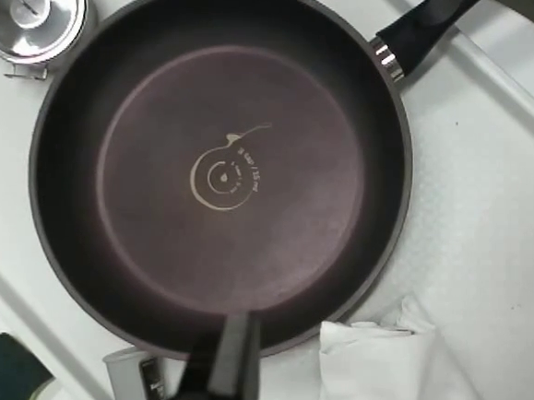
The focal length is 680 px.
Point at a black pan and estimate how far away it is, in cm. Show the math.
Pixel: (227, 170)
Opposite edges: (134, 3), (410, 166)
Apparent size = √((410 - 134)² + (166 - 3)²) = 321 px
True size ≈ 27.6 cm
Distance from the camera = focal length · true size / apparent size = 680 · 27.6 / 321 = 58.5 cm
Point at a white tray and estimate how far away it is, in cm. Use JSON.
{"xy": [496, 229], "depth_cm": 57.5}
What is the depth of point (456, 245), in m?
0.579
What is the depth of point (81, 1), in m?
0.599
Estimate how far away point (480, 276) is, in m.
0.574
